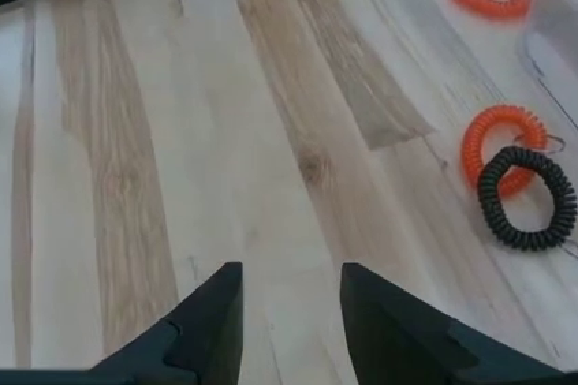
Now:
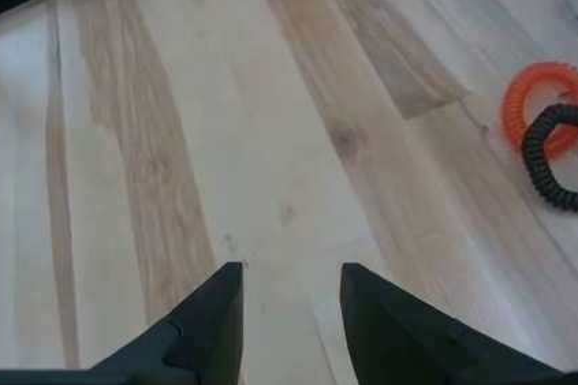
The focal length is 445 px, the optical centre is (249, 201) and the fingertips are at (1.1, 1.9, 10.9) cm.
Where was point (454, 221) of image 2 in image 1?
[411, 253]
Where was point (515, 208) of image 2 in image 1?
[469, 244]
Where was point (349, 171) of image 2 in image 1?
[314, 198]
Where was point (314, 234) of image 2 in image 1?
[276, 258]
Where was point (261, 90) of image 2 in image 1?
[234, 113]
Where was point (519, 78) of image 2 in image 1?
[480, 119]
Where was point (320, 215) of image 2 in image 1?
[283, 239]
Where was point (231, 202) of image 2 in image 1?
[196, 223]
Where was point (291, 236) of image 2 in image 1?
[253, 260]
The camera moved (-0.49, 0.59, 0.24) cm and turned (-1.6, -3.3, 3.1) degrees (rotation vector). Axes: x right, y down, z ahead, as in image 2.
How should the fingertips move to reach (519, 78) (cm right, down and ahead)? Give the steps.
Same point in image 1: (480, 119)
Lens distortion: small
With the camera's turn undone = (480, 119) rotated by (1.6, 3.3, -3.1) degrees = (510, 90)
Shift in y = 90 - 78 = 12 px
Pixels from centre = 90 - 201 = -111 px
Depth = (focal length × move down - pixels from centre × move ahead) / shift = (445 × 0.59 - (-111) × 0.24) / 12 = (262.55 - (-26.64)) / 12 = 289.19 / 12 = 24.1 cm
Right of the camera ≈ 14.8 cm
Down from the camera ≈ -6.8 cm
From the fingertips = (right, down, depth) - fingertips = (14.8, -6.8, 24.1) - (1.1, 1.9, 10.9) = (13.7, -8.7, 13.2) cm
Between the fingers? no
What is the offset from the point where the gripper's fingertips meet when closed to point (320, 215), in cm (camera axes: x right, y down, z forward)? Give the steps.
Same point in image 1: (283, 239)
Lens distortion: small
With the camera's turn undone = (283, 239) rotated by (1.6, 3.3, -3.1) degrees = (311, 224)
Shift in x = 311 - 320 = -9 px, too small to triangulate
Depth by eye ≈ 24.9 cm
Right of the camera = (x - centre x) × depth / focal length = (320 - 249) × 24.9 / 445 = 4.0 cm
Down from the camera = (y - centre y) × depth / focal length = (215 - 201) × 24.9 / 445 = 0.8 cm
From the fingertips = (right, down, depth) - fingertips = (4.0, 0.8, 24.9) - (1.1, 1.9, 10.9) = (2.9, -1.1, 14.0) cm
Between the fingers? no
